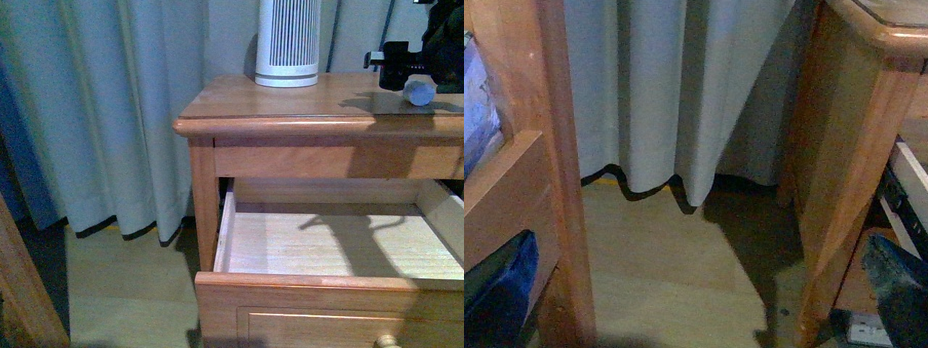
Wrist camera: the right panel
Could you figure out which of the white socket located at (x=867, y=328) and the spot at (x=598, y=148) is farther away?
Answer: The spot at (x=598, y=148).
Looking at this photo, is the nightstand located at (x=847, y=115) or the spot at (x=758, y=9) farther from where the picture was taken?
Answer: The spot at (x=758, y=9).
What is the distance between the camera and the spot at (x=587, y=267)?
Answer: 539 mm.
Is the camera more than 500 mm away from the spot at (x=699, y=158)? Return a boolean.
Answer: True
